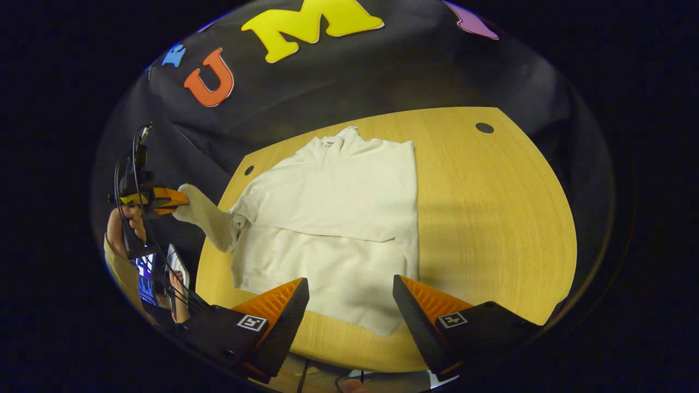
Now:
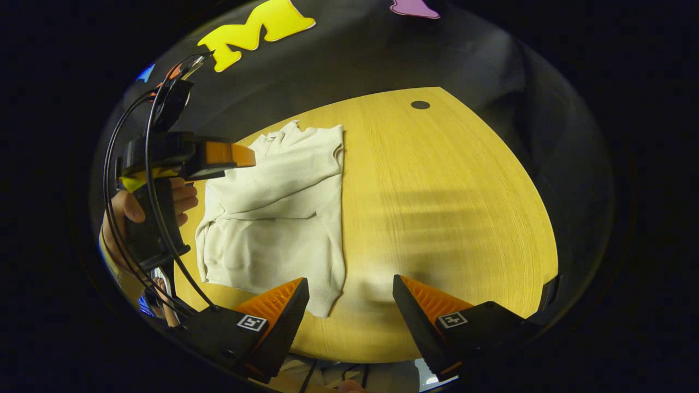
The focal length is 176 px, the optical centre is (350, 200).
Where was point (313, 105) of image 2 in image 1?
[373, 112]
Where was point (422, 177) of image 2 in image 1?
[491, 207]
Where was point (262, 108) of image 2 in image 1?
[317, 109]
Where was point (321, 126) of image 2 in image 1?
[387, 138]
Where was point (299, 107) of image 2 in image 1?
[358, 112]
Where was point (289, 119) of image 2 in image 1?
[345, 123]
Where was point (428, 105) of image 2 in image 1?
[492, 128]
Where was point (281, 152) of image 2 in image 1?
[343, 161]
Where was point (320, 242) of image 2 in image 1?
[395, 266]
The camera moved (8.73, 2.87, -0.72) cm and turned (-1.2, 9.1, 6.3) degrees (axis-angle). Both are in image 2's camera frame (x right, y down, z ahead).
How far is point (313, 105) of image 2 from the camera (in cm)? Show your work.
Match in image 1: (373, 112)
Lens distortion: too large to triangulate
Depth ≈ 53.5 cm
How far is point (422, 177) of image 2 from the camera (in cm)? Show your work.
Match in image 1: (491, 207)
Lens distortion: too large to triangulate
Depth ≈ 28.4 cm
